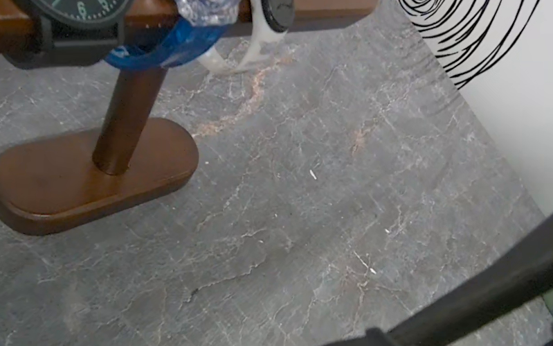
From where this photo was taken, how far away is the spot at (x=485, y=299) (centimetres)?

11.2 centimeters.

So how far is the spot at (x=306, y=106) from the spot at (x=547, y=178) (centimetres)?

39.7 centimeters.

The spot at (x=482, y=28) is how far from the camera (centimetres)?

66.6 centimeters.

Could you estimate how far the spot at (x=547, y=178) is from the camera (centimetres)?

63.5 centimeters.

Is the spot at (x=345, y=162) more remote from the camera than the spot at (x=297, y=240)? (yes/no)

Yes.

